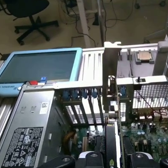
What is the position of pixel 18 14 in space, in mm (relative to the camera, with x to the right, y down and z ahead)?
(-789, -840, 2064)

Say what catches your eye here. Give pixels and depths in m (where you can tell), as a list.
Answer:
- light-blue screen (36, 66): 0.621 m
- gpu (114, 144)

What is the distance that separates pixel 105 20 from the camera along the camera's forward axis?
252.3 cm

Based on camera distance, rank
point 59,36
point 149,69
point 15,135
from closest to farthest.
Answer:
point 15,135 < point 149,69 < point 59,36

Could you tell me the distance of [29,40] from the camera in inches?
96.37

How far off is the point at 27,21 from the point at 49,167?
10.293 feet

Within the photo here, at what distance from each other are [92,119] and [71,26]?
7.558ft

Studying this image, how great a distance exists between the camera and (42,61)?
636 millimetres

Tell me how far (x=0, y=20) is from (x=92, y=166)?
3495 millimetres

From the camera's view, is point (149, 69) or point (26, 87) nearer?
point (26, 87)

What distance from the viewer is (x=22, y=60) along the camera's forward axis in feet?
2.17

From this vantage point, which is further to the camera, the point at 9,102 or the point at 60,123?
the point at 9,102

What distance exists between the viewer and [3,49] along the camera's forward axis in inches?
93.36

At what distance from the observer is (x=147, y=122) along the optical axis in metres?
0.42

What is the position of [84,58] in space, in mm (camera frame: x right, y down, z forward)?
(1, -103, 666)

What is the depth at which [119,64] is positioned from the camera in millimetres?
596

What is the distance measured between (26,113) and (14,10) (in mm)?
2110

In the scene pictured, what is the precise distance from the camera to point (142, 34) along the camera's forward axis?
6.972ft
